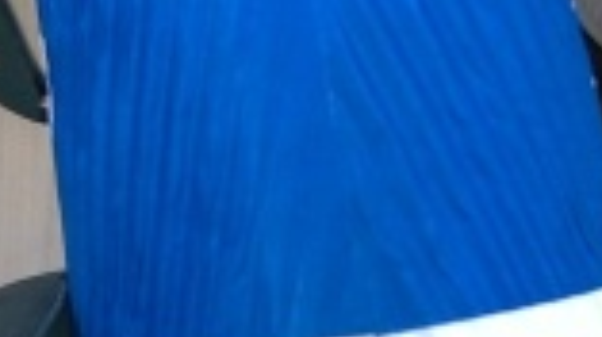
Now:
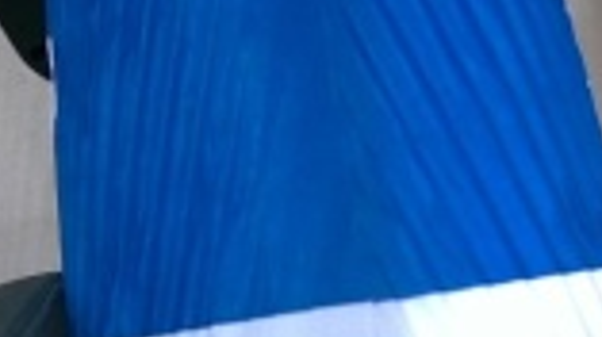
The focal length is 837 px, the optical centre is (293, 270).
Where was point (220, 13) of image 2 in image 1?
moved
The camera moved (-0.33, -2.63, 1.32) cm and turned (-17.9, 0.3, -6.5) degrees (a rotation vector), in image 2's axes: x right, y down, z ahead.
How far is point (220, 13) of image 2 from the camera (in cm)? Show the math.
Match in image 1: it moved, so can't triangulate
Depth by eye ≈ 6.8 cm
